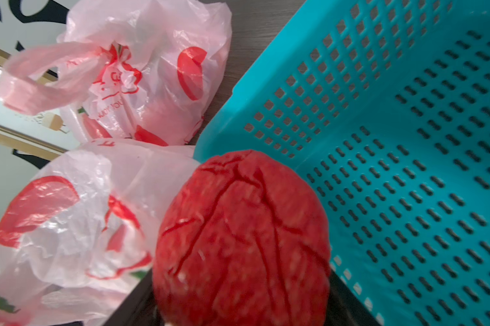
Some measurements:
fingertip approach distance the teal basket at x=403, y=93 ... 11.7 centimetres
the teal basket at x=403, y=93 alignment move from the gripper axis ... right by 13.0 centimetres; up by 4.1 centimetres
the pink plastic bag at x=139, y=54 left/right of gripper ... left
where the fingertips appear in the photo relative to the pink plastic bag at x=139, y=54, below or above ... below
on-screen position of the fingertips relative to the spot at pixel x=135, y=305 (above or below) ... above
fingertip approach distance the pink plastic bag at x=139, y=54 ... 15.2 centimetres
